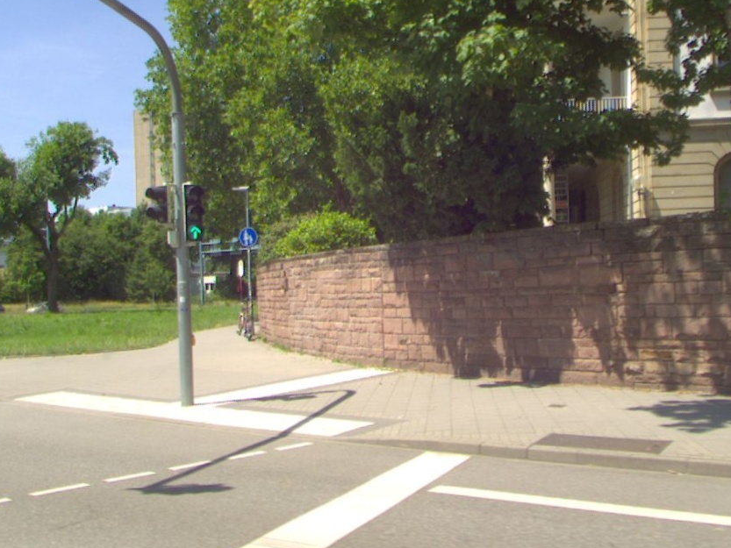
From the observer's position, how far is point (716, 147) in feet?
89.6

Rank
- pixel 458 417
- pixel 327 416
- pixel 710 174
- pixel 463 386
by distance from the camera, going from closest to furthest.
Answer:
pixel 458 417 < pixel 327 416 < pixel 463 386 < pixel 710 174

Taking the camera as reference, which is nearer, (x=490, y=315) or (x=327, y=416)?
(x=327, y=416)

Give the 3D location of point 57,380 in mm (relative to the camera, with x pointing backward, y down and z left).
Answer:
(-16115, 1908, 5759)

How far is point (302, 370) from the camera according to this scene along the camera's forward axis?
55.3 feet

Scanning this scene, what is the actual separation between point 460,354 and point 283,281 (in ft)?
24.7

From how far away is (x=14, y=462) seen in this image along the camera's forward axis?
27.6 ft

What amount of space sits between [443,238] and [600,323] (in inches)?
137

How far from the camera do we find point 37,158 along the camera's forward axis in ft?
163

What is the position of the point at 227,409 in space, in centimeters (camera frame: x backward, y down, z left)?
(-1216, 185, 196)

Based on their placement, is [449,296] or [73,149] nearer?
[449,296]

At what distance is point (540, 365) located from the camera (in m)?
13.5

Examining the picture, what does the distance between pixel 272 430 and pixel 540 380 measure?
195 inches

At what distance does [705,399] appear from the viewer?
11.1 m

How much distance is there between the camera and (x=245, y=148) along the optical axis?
36703mm

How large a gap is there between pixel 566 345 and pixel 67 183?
136ft

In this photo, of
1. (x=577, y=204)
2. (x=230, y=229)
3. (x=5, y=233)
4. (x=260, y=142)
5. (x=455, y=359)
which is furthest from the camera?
(x=5, y=233)

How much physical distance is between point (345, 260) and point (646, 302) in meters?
7.44

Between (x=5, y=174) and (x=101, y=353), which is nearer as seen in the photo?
(x=101, y=353)

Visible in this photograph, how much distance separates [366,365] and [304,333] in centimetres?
326

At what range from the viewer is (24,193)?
4857 centimetres

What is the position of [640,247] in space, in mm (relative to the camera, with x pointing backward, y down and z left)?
(-12125, -350, -3873)

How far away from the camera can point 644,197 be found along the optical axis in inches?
1089
